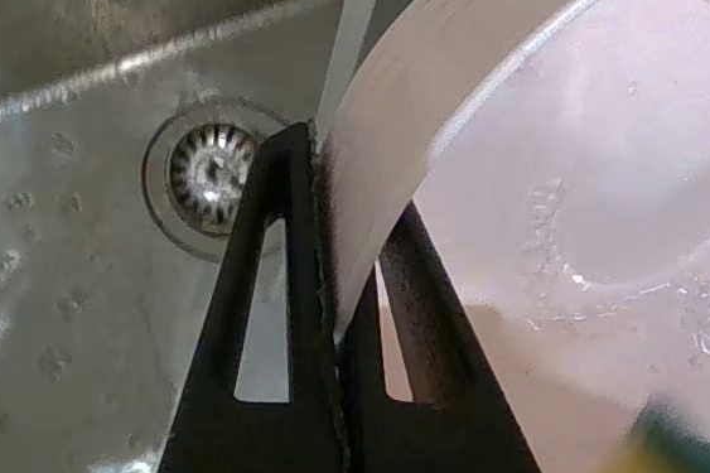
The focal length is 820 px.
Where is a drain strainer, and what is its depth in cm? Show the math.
Position in the image: (208, 139)
Endpoints: (168, 235), (232, 101)
Size in pixels = sqrt((232 - 168)^2 + (235 - 101)^2) = 148 px
Actual size: about 10.7 cm
Distance from the camera = focal length * actual size / size in pixels = 820 * 10.7 / 148 = 59.3 cm
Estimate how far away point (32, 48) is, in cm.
52.2
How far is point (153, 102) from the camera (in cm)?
57.6
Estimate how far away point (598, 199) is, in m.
0.17
